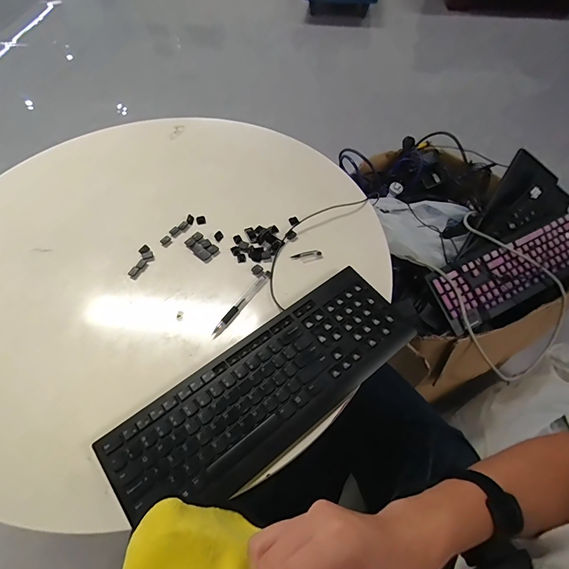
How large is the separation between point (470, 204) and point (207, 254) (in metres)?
0.853

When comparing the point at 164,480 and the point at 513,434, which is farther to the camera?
the point at 513,434

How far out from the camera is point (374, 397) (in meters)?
0.636

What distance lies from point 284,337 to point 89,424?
0.268m

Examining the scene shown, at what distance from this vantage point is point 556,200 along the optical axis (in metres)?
1.001

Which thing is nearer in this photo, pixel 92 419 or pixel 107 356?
pixel 92 419

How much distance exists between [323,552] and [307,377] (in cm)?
24.2

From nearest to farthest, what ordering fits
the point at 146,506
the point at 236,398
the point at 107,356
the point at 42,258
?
the point at 146,506 → the point at 236,398 → the point at 107,356 → the point at 42,258

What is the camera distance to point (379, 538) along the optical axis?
26.4cm

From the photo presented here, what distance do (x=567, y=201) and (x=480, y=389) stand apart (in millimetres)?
590

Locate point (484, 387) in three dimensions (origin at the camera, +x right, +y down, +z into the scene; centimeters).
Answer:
(60.3, 31.2, 110.5)

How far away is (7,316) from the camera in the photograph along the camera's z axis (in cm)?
54.0

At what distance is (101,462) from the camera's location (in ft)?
1.381

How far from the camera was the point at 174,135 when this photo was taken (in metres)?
0.806

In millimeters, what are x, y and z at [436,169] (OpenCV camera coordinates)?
(462, -349, 1112)

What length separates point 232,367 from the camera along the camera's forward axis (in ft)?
1.584

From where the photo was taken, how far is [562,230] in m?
0.907

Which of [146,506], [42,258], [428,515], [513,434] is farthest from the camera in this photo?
[513,434]

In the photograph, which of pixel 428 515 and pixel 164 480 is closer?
pixel 428 515

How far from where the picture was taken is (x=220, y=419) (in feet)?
1.467

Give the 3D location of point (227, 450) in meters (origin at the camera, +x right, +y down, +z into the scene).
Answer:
(-0.067, 0.195, 0.430)

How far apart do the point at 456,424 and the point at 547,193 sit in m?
0.684

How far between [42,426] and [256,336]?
0.286 meters
